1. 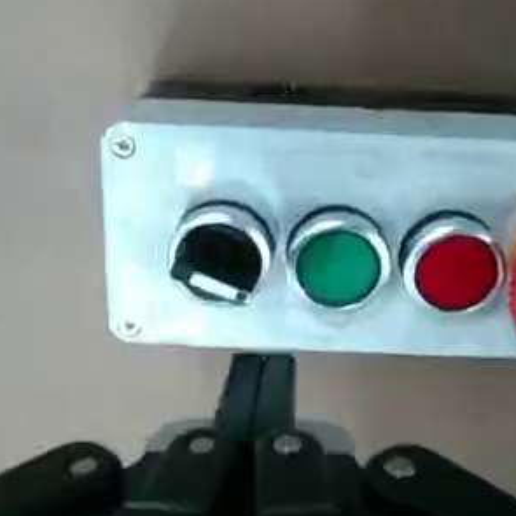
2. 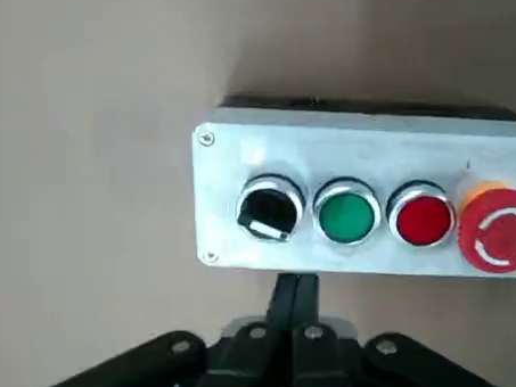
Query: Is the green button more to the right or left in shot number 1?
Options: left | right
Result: right
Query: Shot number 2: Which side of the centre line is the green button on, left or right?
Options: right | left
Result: right
